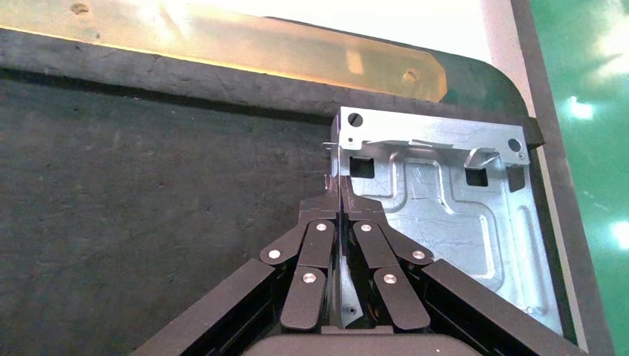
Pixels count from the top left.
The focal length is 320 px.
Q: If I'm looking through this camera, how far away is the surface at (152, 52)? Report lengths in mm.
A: It's roughly 177mm from the lens.
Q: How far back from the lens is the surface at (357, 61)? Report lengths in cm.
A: 21.4cm.
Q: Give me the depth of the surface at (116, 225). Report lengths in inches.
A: 5.8in or so.
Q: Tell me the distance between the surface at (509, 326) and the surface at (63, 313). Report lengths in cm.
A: Looks like 16.0cm.
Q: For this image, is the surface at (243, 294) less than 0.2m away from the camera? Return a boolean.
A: true
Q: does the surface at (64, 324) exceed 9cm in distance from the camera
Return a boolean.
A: true
